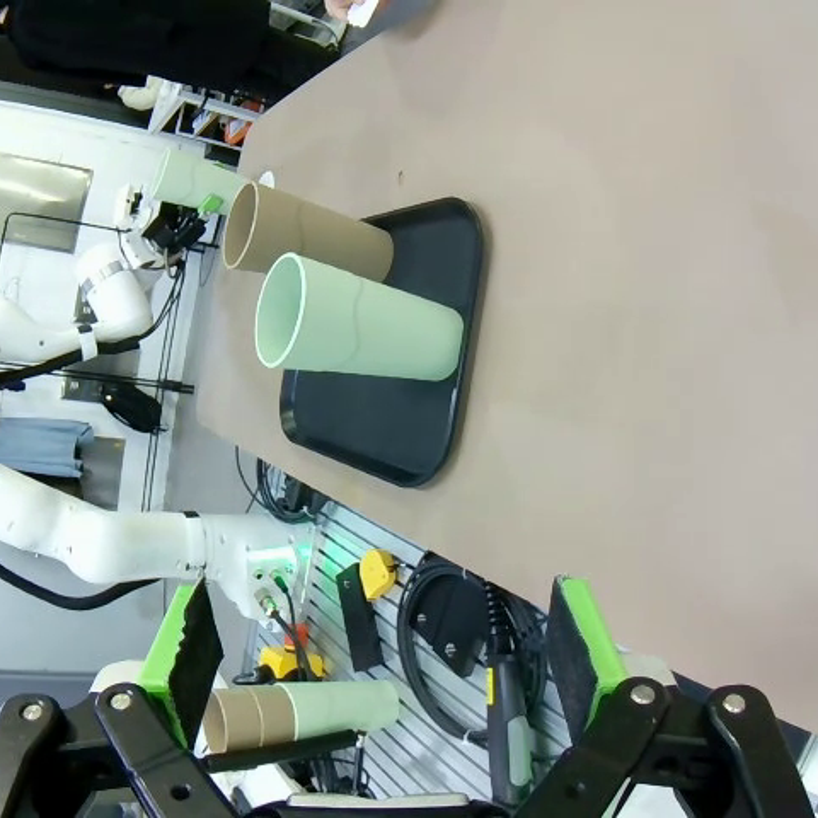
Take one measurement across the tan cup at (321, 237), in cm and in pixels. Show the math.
Actual span ≈ 16.9 cm
Endpoints: (227, 223), (392, 248)
Span in pixels = √((392 − 227)² + (248 − 223)²) = 167 px
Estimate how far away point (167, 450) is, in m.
4.278
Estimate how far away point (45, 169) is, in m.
3.478
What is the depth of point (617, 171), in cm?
39.1
